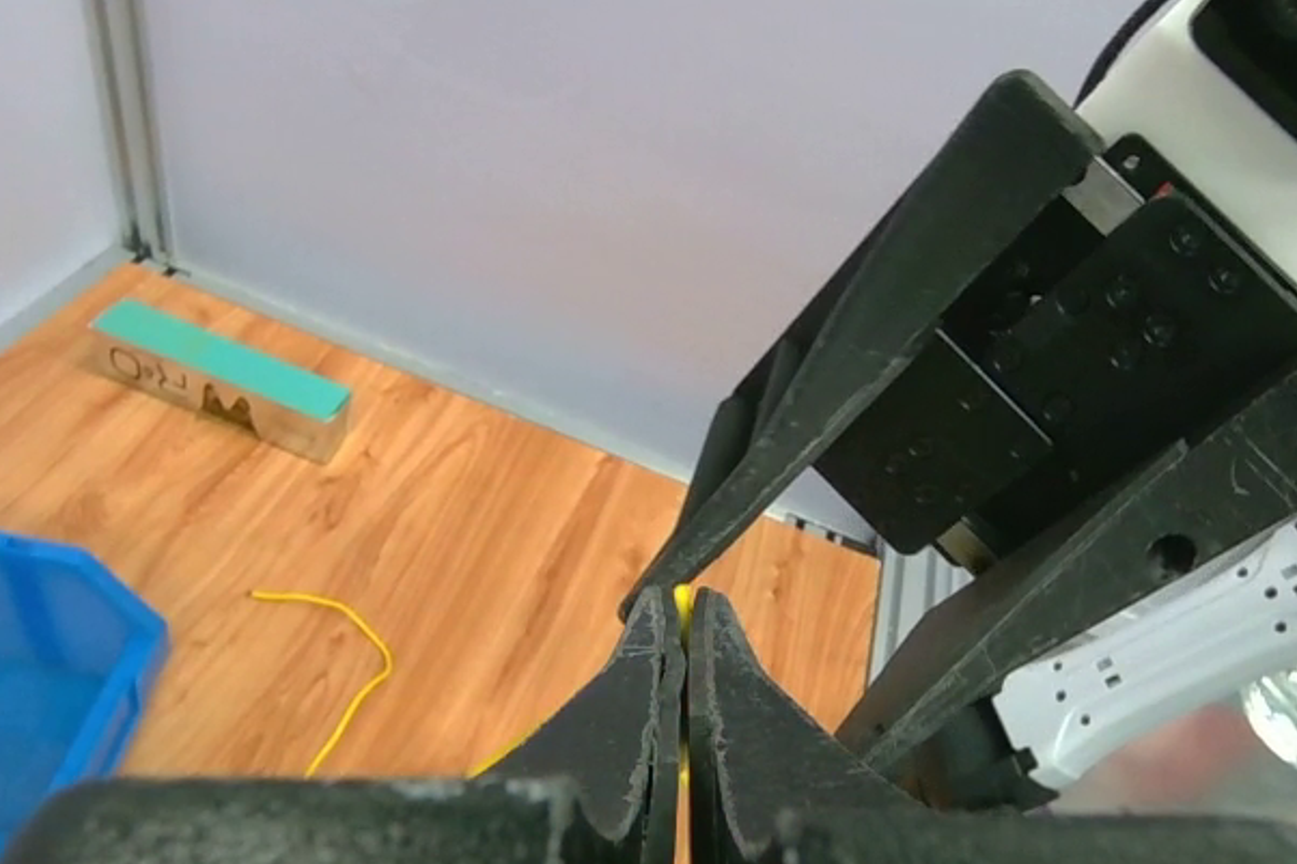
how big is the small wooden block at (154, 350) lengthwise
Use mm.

196 millimetres

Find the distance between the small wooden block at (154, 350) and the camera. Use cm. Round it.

68 centimetres

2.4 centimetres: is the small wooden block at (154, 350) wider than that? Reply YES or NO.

YES

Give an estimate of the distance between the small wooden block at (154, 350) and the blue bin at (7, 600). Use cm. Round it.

24 centimetres

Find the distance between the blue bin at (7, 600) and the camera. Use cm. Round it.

51 centimetres

